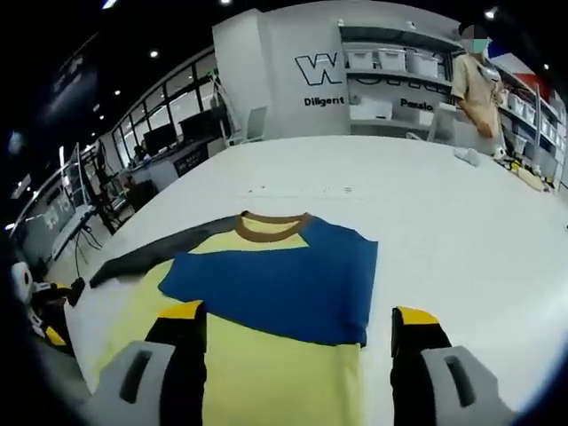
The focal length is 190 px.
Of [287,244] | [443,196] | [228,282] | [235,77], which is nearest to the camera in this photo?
[228,282]

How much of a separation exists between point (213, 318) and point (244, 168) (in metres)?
0.531

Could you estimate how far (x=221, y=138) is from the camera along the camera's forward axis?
89.35 inches

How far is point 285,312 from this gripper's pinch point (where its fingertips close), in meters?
0.073

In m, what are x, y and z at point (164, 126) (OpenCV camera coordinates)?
(-1.932, -1.432, 2.034)

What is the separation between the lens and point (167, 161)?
1.683m

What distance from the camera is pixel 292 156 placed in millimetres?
633

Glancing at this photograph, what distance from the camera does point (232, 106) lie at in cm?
203.5

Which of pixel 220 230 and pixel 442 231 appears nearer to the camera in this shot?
pixel 442 231

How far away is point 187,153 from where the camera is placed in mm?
1864

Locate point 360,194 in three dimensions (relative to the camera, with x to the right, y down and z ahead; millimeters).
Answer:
(136, -56, 363)

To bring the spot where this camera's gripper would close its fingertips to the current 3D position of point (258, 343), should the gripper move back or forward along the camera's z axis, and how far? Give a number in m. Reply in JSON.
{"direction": "forward", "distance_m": 0.033}

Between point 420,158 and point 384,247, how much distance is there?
1.556ft

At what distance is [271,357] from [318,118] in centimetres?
257.2

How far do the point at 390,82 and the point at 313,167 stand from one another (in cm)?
227.4

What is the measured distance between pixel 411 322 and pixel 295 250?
19.3cm

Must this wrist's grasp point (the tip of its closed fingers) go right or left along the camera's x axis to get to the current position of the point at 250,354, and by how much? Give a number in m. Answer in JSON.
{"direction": "left", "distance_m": 0.055}

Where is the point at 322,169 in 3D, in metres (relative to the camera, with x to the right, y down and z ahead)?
(0.080, -0.147, 0.501)

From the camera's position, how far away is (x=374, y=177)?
420mm

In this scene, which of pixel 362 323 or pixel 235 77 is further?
pixel 235 77

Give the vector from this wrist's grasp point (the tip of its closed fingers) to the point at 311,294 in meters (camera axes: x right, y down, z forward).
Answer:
(0.008, 0.025, 0.070)

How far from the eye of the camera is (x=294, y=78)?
1.927 m

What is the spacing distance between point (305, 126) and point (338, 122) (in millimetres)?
446

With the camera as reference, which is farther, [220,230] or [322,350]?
[220,230]

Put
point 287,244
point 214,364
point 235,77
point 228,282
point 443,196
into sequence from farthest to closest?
point 235,77
point 443,196
point 287,244
point 228,282
point 214,364

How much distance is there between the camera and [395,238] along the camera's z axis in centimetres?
25.0

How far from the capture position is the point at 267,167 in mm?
581
